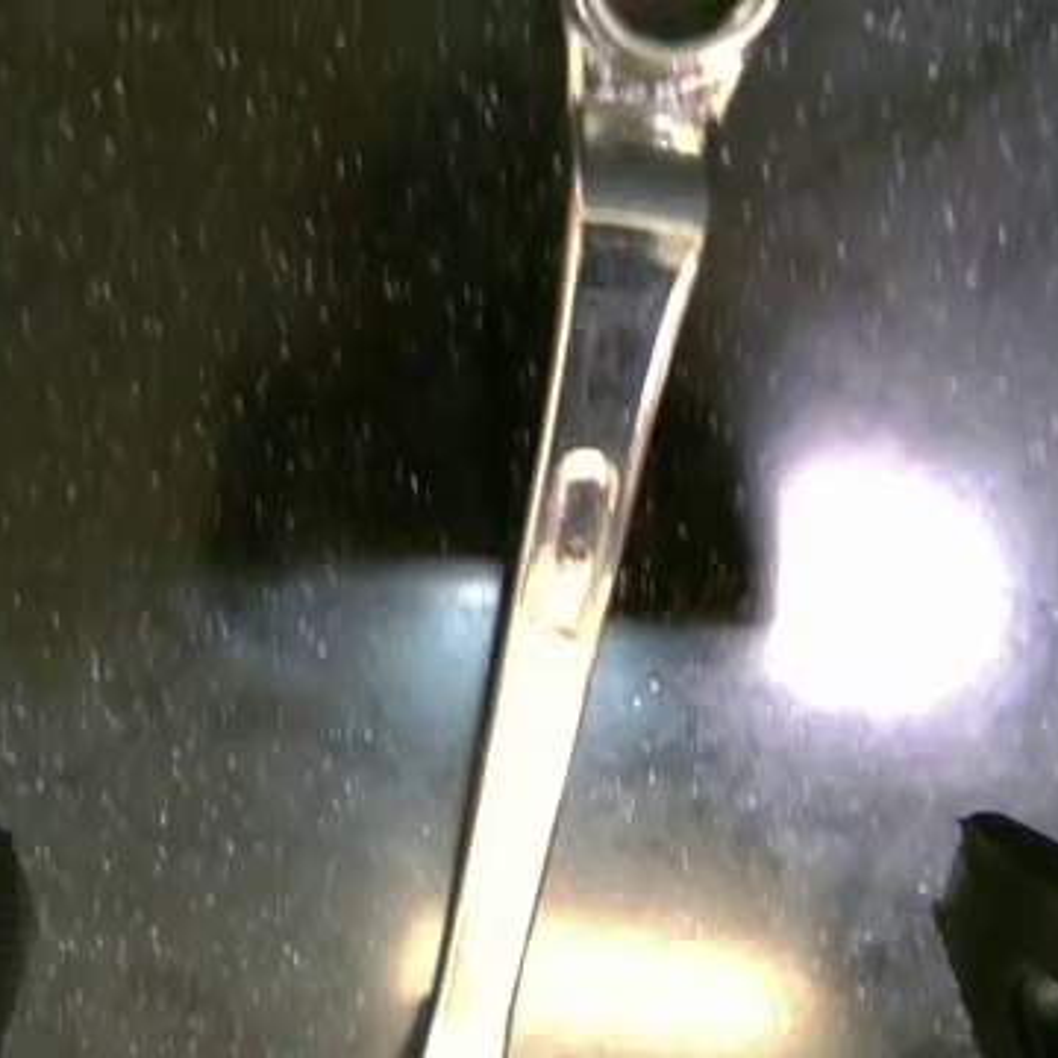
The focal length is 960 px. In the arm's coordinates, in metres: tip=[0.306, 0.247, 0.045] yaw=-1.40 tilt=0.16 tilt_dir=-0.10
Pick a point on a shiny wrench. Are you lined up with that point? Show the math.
Shiny wrench: at (648, 86)
Where the gripper would land: (469, 703)
Offset right in the picture ≈ 0.020 m
Offset up in the picture ≈ 0.078 m
Picture right, in the arm's axes = (cos(yaw), sin(yaw)) = (cos(-1.40), sin(-1.40)) = (0.170, -0.985)
Picture up, in the arm's axes = (-sin(yaw), cos(yaw)) = (0.985, 0.170)
Move = offset right · picture right + offset up · picture up = 0.020 · (0.170, -0.985) + 0.078 · (0.985, 0.170) = (0.080, -0.006) m
Target = tip + move = (0.306, 0.247) + (0.080, -0.006) = (0.386, 0.241) m
Length of the move = √(0.080² + (-0.006)²) = 0.080 m
Lined up (within 0.02 m)? 0.080 ≥ 0.02, so no
